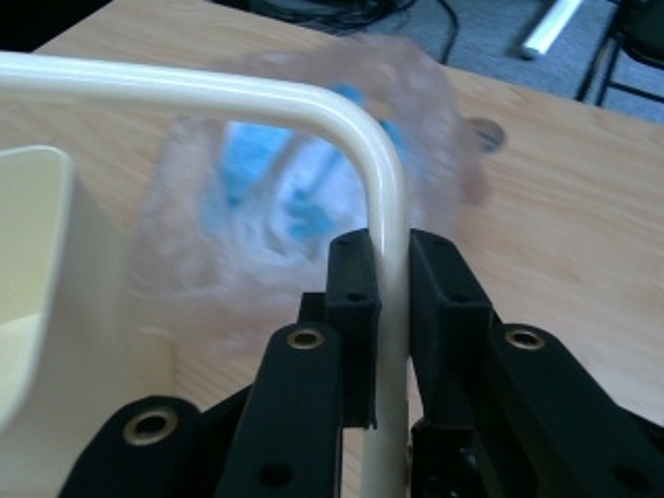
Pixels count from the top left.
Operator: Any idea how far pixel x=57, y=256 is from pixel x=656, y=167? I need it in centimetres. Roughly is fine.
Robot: 43cm
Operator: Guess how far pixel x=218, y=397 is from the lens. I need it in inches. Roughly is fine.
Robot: 12in
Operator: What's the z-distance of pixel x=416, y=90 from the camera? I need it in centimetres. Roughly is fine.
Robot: 28cm
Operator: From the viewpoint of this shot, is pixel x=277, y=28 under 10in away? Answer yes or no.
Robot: No
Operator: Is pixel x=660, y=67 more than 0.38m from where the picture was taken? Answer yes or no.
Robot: Yes
